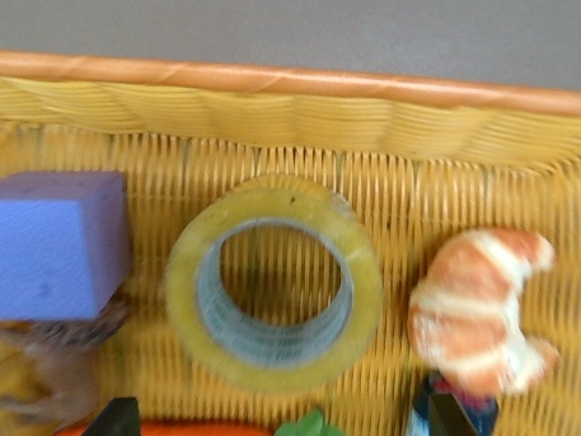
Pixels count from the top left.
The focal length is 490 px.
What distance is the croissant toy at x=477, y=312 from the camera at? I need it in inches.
9.8 inches
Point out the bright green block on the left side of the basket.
The block on the left is purple-blue, not bright green.
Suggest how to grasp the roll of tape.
Pinch the ring's wall, one finger inside the hole.
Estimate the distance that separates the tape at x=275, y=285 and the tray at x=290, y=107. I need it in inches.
4.6 inches
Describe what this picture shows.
A yellow woven basket holds a purple-blue block, a roll of tape, a croissant and a few partly visible items.
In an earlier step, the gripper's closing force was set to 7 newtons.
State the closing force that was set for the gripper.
The gripper's closing force was set to 7 newtons.
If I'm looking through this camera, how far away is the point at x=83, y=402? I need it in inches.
11.7 inches
